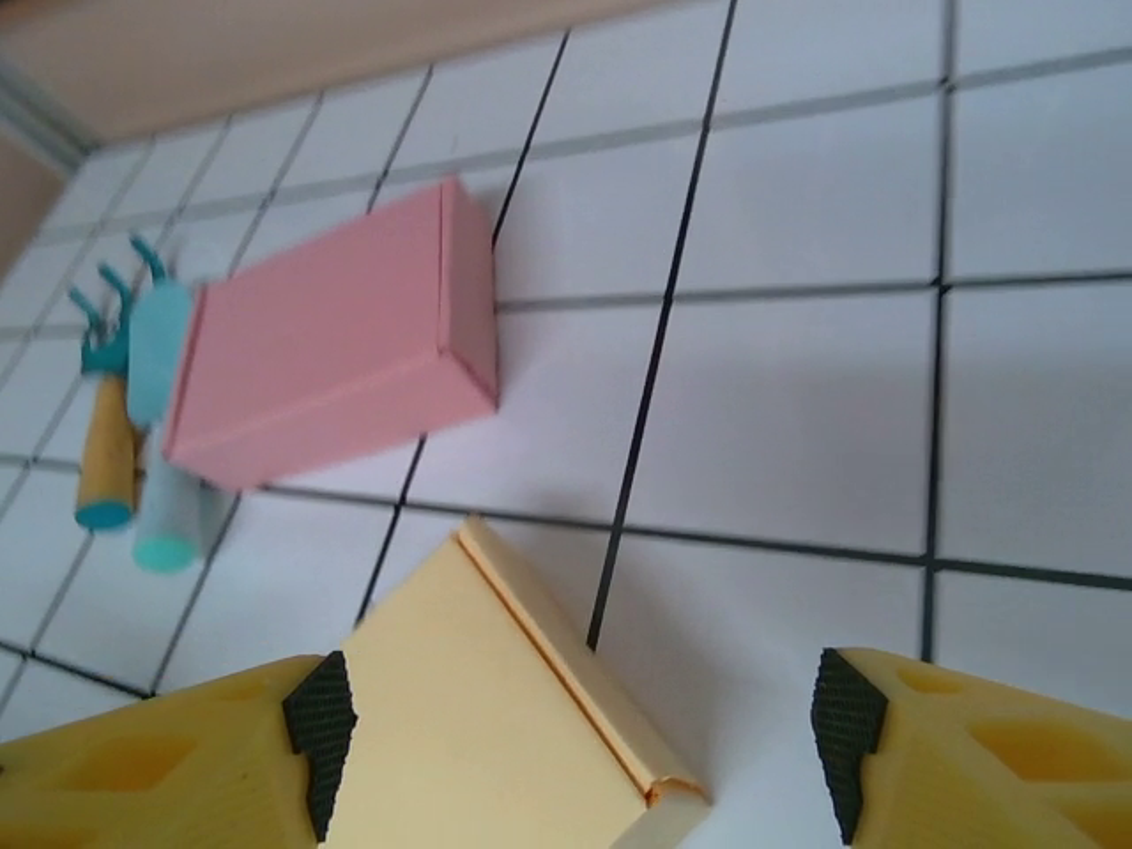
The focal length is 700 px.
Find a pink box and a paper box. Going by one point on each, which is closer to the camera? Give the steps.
Pink box: pixel (347, 345), depth: about 29.0 cm
Paper box: pixel (497, 741), depth: about 18.9 cm
Depths: 18.9 < 29.0
Answer: paper box
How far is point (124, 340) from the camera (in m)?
0.439
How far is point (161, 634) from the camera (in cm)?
31.8
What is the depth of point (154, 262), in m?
0.462
